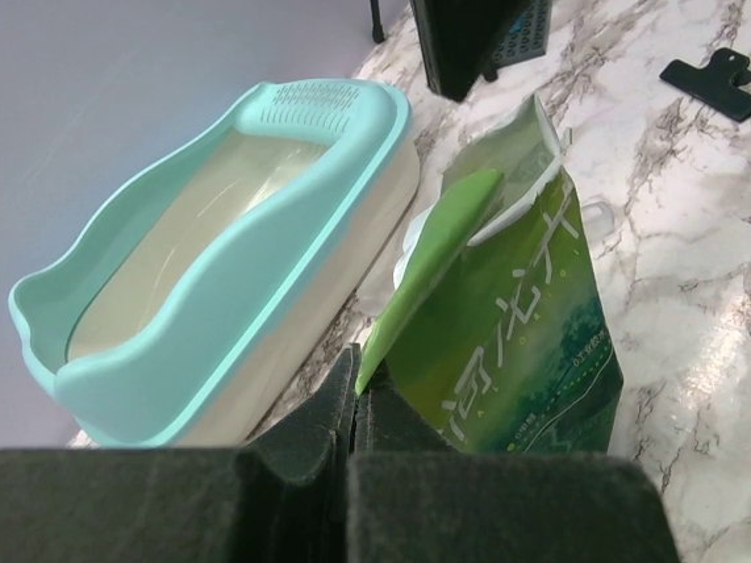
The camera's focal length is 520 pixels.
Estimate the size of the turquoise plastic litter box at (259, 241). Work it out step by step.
Real span ≈ 42.0 cm
Edges: (74, 413), (408, 103)
Apparent span = sqrt((408 - 74)^2 + (413 - 103)^2) = 456 px
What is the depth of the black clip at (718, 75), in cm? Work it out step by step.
Real span ≈ 4.9 cm
Edges: (704, 101), (733, 50)
Apparent span = sqrt((733 - 704)^2 + (101 - 50)^2) = 59 px
Distance from the camera = focal length * real span / apparent span = 520 * 4.9 / 59 = 43.2 cm
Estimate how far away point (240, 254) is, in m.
0.442
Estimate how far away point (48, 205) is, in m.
0.588
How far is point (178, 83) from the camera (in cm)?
64.3
